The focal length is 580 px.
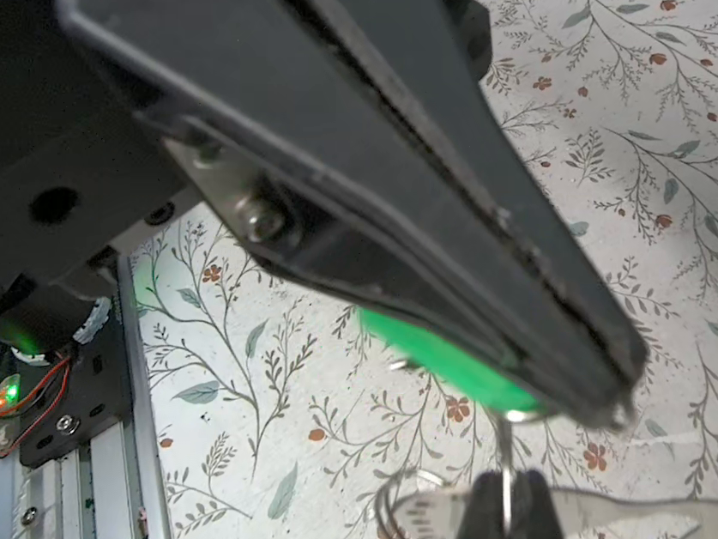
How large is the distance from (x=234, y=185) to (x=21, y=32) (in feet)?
0.116

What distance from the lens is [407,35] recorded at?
0.239ft

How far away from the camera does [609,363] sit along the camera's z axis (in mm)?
66

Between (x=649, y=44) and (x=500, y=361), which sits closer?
(x=500, y=361)

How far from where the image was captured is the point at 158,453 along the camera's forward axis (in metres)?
0.444

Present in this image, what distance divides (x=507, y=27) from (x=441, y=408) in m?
0.360

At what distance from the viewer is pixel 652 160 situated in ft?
1.322

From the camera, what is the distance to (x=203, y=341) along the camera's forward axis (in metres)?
0.479

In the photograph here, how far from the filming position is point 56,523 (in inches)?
17.60

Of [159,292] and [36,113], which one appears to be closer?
[36,113]

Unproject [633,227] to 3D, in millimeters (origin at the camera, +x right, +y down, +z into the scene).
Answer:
(194, -26, 382)

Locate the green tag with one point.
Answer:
(459, 365)

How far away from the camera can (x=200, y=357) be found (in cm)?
47.3

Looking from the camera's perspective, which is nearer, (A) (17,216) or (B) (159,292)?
(A) (17,216)

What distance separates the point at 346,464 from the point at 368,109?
34.1 centimetres

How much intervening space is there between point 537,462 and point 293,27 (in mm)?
317

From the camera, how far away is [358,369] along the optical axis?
16.37 inches

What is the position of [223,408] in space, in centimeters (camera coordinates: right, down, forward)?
(-8.3, 8.3, 44.4)
